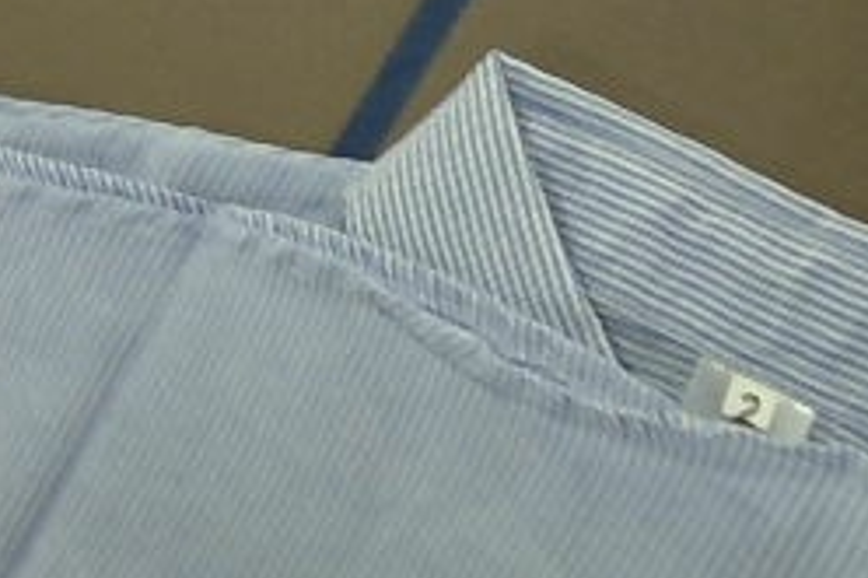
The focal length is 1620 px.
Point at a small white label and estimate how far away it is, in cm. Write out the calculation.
Location: (733, 394)
Opposite edges: (689, 381), (808, 422)
Size in pixels = sqrt((808 - 689)^2 + (422 - 381)^2) = 126 px
True size ≈ 2.4 cm
Depth = focal length * true size / size in pixels = 1620 * 2.4 / 126 = 30.9 cm
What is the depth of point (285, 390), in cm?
33.0
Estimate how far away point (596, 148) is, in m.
0.326
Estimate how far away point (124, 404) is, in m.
0.344
